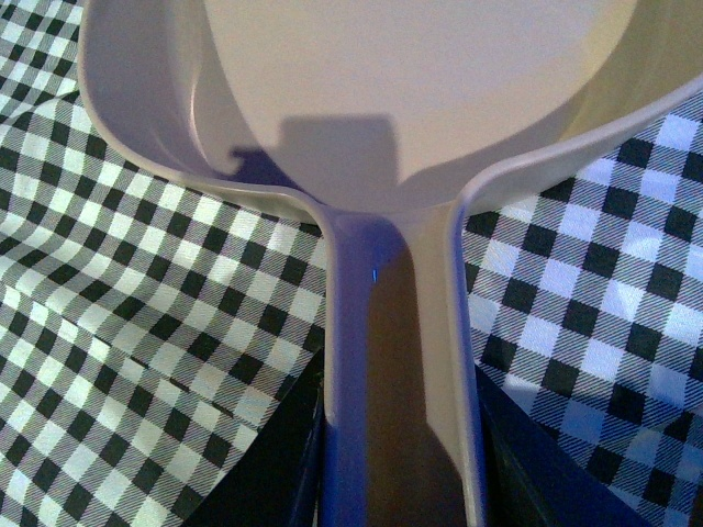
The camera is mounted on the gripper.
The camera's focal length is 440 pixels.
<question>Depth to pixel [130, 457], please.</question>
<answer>17.3 cm</answer>
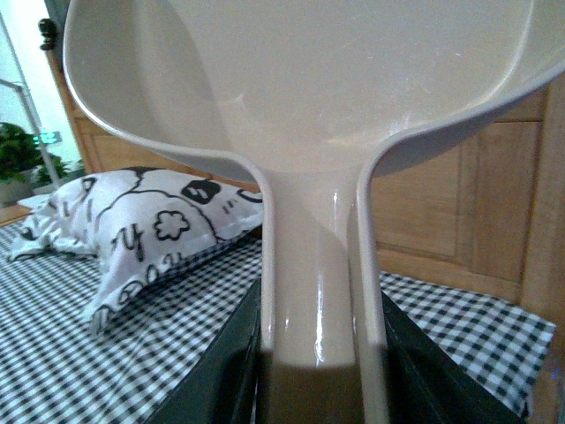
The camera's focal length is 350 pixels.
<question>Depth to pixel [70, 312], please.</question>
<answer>60.3 cm</answer>
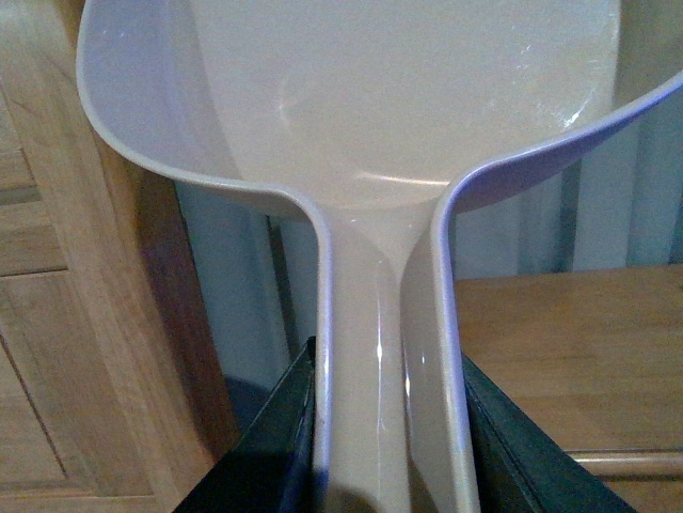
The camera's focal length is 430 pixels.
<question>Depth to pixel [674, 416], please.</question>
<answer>41.7 cm</answer>
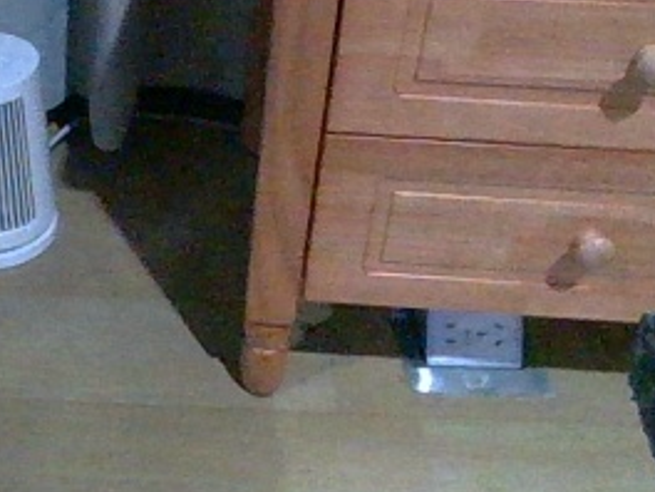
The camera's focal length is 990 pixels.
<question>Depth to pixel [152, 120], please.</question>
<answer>108.5 cm</answer>
